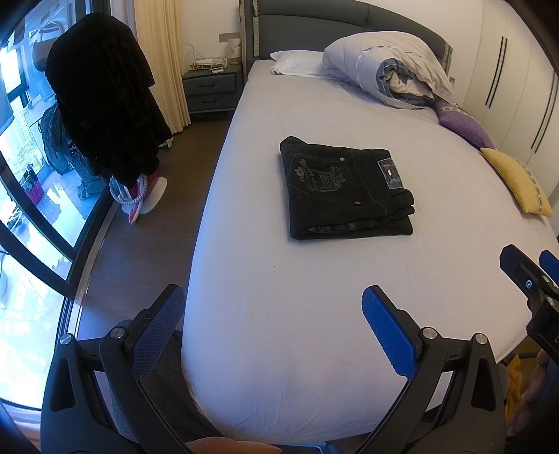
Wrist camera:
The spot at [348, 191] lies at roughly 38.1 cm from the camera.
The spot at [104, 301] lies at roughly 82.8 cm from the camera.
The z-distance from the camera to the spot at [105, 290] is 86.7 cm.
